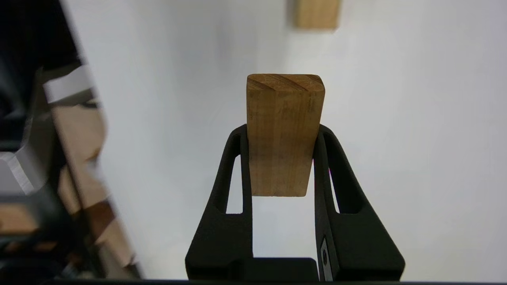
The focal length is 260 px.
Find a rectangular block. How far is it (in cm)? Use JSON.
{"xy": [284, 95], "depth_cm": 11.2}
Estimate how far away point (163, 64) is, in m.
0.258
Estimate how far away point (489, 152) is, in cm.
32.4
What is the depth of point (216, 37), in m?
0.250
